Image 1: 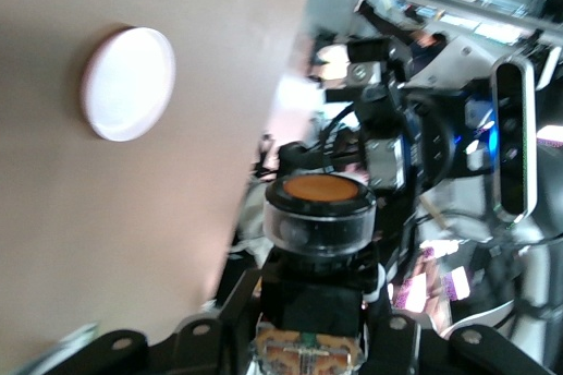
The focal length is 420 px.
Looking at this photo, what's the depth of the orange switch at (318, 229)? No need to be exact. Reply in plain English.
Somewhere near 12 cm.
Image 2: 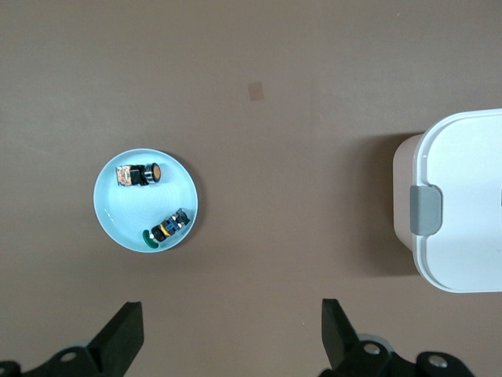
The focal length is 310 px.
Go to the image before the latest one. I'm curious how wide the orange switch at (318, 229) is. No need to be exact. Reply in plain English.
Best guess: 3 cm.
